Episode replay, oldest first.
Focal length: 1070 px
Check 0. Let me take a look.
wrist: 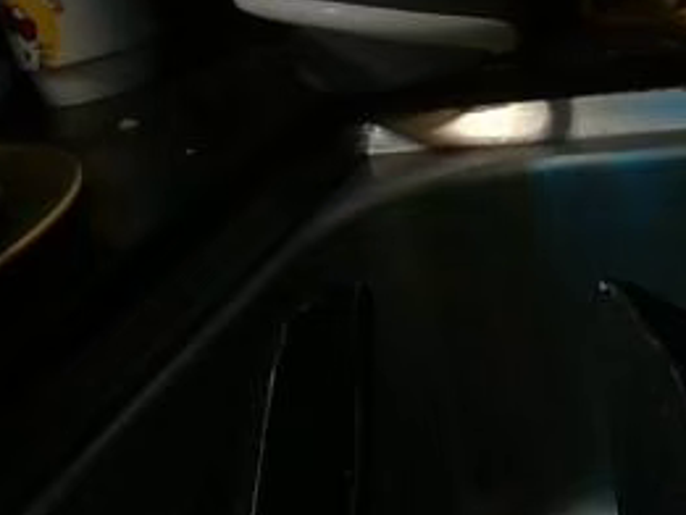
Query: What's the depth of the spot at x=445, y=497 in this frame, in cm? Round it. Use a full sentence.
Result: The spot at x=445, y=497 sits 45 cm from the camera.
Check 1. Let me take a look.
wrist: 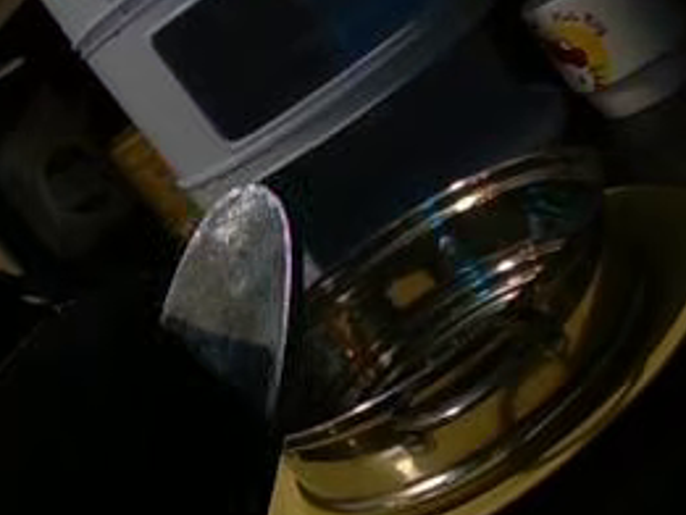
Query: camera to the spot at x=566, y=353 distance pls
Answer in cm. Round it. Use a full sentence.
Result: The spot at x=566, y=353 sits 33 cm from the camera.
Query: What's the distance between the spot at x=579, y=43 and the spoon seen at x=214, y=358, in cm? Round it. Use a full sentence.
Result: The Euclidean distance from the spot at x=579, y=43 to the spoon seen at x=214, y=358 measures 49 cm.
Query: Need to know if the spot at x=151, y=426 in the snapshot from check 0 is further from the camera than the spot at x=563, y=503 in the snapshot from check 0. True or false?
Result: false
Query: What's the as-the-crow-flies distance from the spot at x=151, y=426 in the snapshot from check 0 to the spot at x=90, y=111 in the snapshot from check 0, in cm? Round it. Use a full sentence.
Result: distance from the spot at x=151, y=426 in the snapshot from check 0 to the spot at x=90, y=111 in the snapshot from check 0 is roughly 26 cm
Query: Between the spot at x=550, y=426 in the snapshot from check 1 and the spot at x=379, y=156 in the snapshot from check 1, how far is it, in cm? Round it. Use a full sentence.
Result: Going straight from the spot at x=379, y=156 in the snapshot from check 1 to the spot at x=550, y=426 in the snapshot from check 1 covers 29 cm.
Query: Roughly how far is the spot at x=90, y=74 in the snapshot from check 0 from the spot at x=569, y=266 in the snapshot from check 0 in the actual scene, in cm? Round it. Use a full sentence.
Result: The estimated distance from the spot at x=569, y=266 in the snapshot from check 0 to the spot at x=90, y=74 in the snapshot from check 0 is 27 cm.
